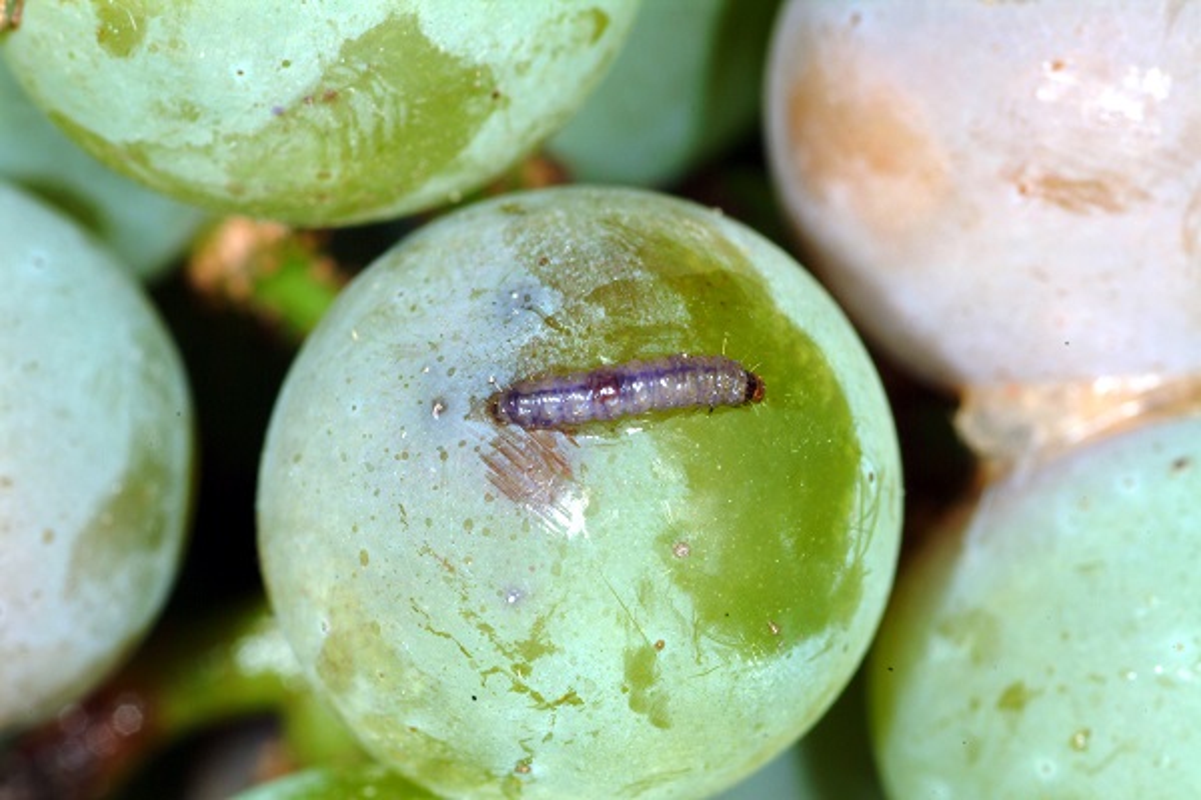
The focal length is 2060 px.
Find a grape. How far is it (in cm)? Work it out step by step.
Location: (577, 525)
Edge pixels: (259, 519), (895, 489)
Size in pixels = √((895 − 259)² + (519 − 489)²) = 637 px
Physical size ≈ 1.5 cm
Distance from the camera = focal length × physical size / size in pixels = 2060 × 1.5 / 637 = 4.9 cm
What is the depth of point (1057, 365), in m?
0.057
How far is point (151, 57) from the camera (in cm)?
4.8
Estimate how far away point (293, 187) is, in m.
0.052
